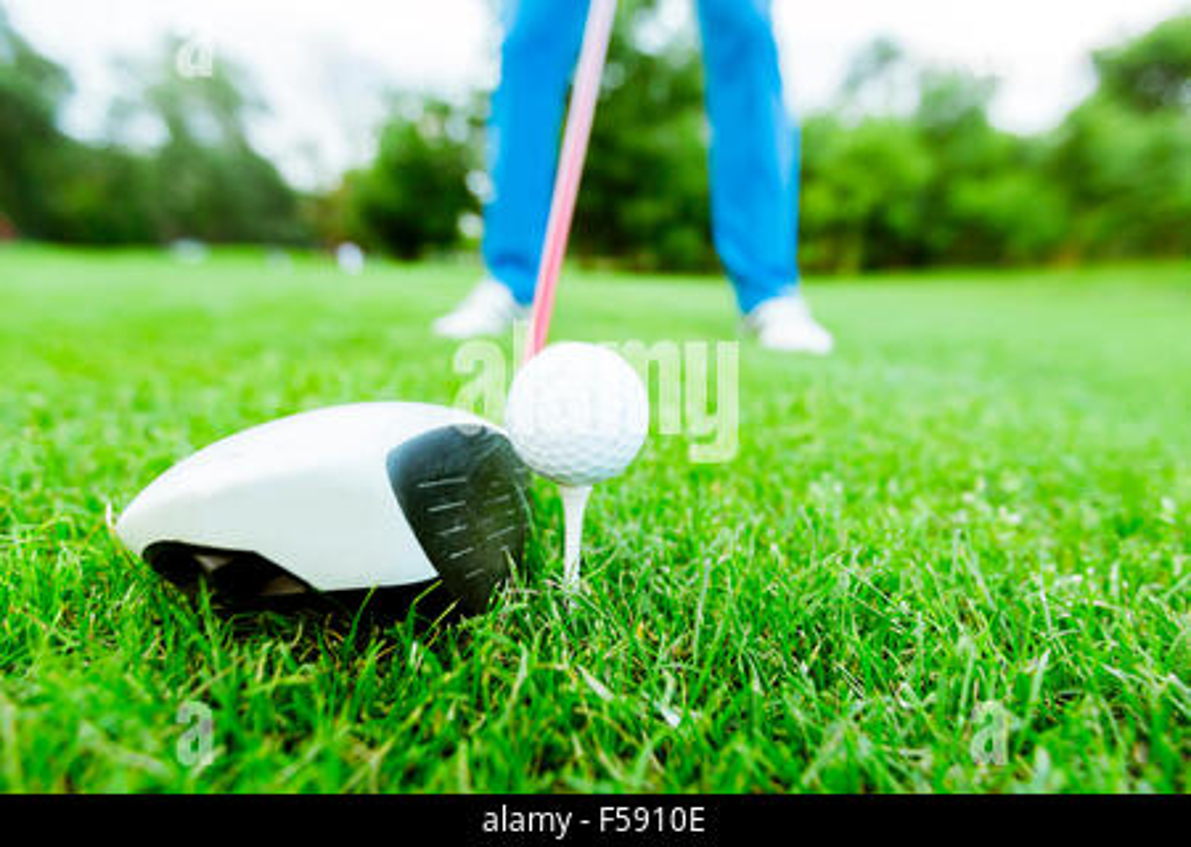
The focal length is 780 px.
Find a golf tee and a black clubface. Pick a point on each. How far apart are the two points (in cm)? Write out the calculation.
Golf tee: at (573, 533), depth ≈ 24.4 cm
Black clubface: at (464, 506), depth ≈ 23.3 cm
Gap in the image plane ≈ 3.4 cm
Depth gap = 24.4 - 23.3 = 1.1 cm
Straight-line distance = √(gap in the image plane² + depth gap²) = √(3.4² + 1.1²) = 3.6 cm
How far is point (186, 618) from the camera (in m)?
0.23
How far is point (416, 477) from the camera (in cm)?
22.2
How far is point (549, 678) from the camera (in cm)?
21.3
